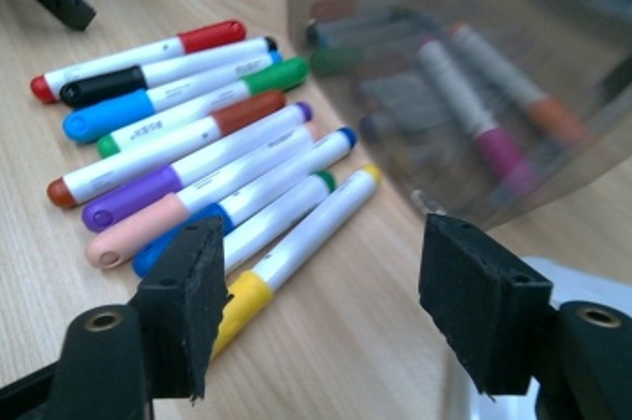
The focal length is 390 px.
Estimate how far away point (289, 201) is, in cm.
19.0
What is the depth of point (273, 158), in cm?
20.5
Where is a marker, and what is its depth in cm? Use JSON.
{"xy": [225, 31], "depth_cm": 25.5}
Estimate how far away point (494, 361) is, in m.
0.072
